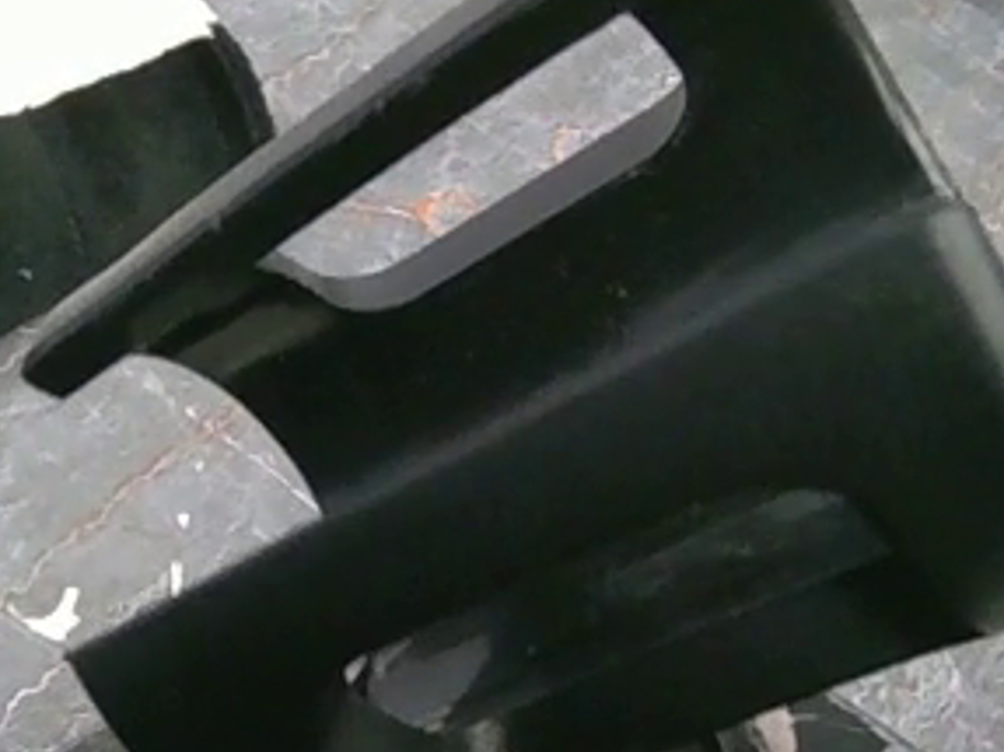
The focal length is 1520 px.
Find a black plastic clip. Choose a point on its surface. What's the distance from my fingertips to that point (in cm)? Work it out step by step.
Where the fingertips would meet: at (490, 589), depth: about 14.9 cm
Black plastic clip: at (676, 428), depth: about 7.8 cm
Forward = object depth - fingertip depth = 7.8 - 14.9 = -7.1 cm
Right of the fingertips: about 1.1 cm
Down from the fingertips: about -1.7 cm
Distance = sqrt(forward^2 + right^2 + down^2) = sqrt((-7.1)^2 + 1.1^2 + (-1.7)^2) = 7.4 cm
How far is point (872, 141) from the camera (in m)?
0.083
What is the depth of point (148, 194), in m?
0.307
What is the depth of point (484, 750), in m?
0.092
